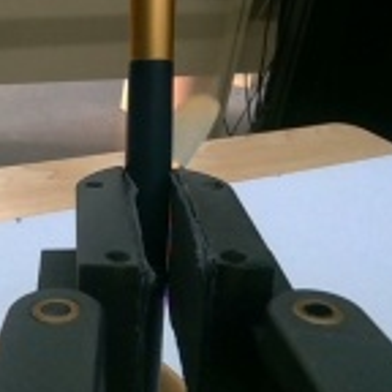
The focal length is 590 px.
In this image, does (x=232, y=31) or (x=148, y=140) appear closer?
(x=148, y=140)

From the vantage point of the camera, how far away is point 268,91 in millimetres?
1541

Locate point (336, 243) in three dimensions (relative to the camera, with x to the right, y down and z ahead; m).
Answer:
(0.081, 0.029, 0.369)

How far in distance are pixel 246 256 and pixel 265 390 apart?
0.018 m

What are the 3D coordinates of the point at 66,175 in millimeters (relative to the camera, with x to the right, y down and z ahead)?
(-94, -15, 421)

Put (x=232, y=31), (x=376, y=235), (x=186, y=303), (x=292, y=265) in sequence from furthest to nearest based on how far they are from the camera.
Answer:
(x=232, y=31) → (x=376, y=235) → (x=292, y=265) → (x=186, y=303)

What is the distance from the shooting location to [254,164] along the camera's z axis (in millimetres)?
493

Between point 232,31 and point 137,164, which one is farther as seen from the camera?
point 232,31

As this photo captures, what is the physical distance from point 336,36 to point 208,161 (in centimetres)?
103.2

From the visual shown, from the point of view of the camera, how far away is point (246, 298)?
3.23 inches

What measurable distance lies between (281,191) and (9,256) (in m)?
0.201

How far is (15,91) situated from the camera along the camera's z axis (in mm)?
2339

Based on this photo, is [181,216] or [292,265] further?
[292,265]

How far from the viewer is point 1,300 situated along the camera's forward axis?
262 mm

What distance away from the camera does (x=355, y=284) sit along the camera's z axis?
0.336 metres

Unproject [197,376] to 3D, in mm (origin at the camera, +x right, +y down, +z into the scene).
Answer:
(0, 25, 84)

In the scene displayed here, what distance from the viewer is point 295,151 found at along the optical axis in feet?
1.742

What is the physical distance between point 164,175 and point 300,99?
140.0 cm

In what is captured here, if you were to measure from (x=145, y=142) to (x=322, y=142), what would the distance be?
467 millimetres

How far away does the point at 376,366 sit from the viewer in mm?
69

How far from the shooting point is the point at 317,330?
74 mm

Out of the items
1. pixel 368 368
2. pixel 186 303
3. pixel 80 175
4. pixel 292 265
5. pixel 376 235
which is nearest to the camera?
pixel 368 368
